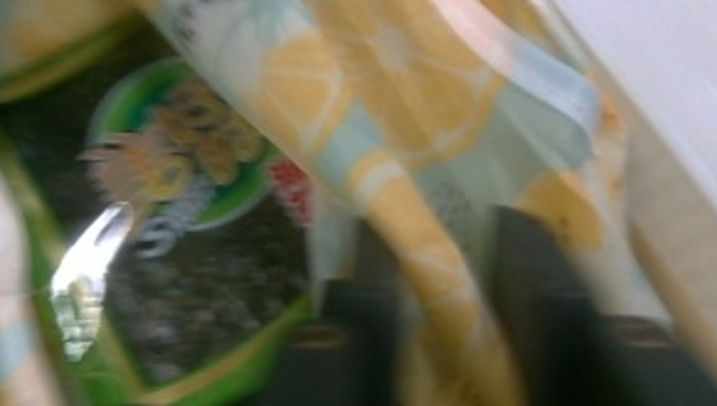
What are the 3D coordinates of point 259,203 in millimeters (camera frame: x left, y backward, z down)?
(24, -133, 0)

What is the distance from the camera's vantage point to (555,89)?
0.11 metres

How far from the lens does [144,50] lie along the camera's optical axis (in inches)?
5.72

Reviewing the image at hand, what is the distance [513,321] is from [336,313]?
0.093 ft

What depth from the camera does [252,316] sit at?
124 millimetres

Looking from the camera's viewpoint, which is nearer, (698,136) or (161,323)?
(161,323)

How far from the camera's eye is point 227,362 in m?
0.11

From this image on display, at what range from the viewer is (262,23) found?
10.0cm

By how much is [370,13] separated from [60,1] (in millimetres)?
77

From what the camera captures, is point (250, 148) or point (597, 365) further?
point (250, 148)

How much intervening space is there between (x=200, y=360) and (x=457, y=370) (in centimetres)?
5.8

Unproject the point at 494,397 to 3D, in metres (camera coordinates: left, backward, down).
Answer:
(-0.023, -0.088, 0.033)

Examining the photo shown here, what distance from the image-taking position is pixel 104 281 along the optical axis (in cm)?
13.3

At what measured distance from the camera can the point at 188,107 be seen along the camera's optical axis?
14.3 centimetres

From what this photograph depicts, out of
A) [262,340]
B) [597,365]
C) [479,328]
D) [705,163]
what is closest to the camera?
[597,365]

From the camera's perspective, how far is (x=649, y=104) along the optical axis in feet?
0.55

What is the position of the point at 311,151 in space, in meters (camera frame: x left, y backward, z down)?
(0.008, -0.097, -0.009)

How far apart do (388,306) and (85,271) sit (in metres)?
0.09

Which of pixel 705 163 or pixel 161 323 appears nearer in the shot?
pixel 161 323

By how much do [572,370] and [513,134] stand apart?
0.05 m

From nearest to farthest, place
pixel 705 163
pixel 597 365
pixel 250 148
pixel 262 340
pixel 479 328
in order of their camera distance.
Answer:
pixel 597 365 → pixel 479 328 → pixel 262 340 → pixel 250 148 → pixel 705 163

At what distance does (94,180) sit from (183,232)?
2.7 centimetres

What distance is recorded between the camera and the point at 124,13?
0.459ft
